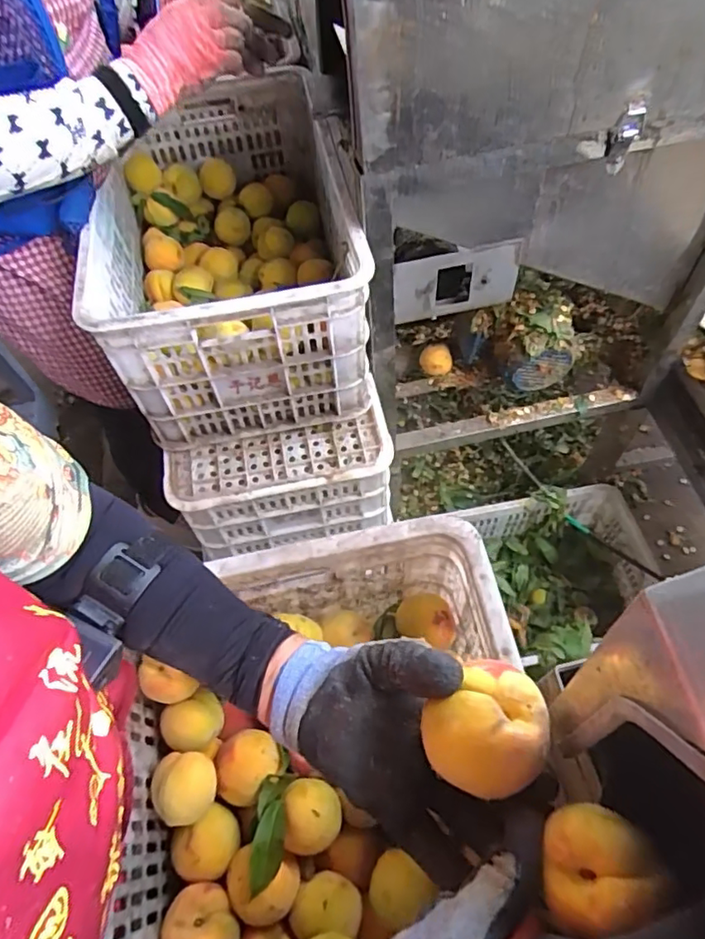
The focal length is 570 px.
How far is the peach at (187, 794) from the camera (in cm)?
53.6
